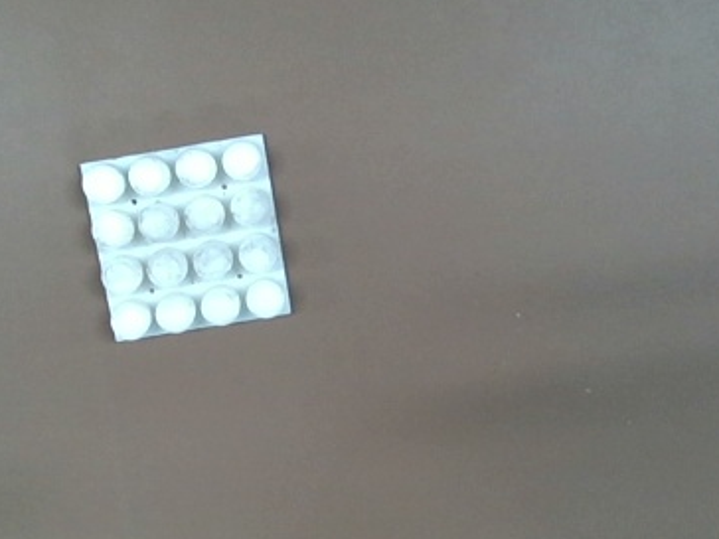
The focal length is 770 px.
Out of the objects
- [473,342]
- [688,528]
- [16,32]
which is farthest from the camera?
[688,528]

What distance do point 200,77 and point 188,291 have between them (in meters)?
0.147

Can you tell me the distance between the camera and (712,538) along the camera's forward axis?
0.612 metres

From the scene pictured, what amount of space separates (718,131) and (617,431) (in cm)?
22.7

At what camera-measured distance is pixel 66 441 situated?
1.772 ft

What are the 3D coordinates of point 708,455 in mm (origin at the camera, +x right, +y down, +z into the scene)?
(263, 142, 602)

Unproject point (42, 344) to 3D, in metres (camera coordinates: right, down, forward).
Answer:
(-0.229, 0.054, 0.529)

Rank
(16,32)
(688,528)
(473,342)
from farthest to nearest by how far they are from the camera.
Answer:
(688,528), (473,342), (16,32)

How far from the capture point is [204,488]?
1.830ft

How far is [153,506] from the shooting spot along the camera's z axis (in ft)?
1.818

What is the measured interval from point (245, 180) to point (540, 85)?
0.213 meters

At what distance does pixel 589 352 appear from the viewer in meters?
0.579

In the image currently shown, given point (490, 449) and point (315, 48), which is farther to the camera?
point (490, 449)

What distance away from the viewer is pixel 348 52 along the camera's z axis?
0.529 metres

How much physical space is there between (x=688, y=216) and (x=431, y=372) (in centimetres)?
21.4

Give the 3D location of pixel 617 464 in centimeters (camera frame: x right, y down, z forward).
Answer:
(19.4, 14.9, 59.4)

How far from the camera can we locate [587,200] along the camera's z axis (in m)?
0.563

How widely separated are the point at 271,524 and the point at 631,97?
0.402 meters

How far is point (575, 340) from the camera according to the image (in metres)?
0.576

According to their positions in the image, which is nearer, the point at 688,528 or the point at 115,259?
the point at 115,259

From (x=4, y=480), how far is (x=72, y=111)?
27.6cm

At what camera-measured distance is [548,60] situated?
54.6 centimetres
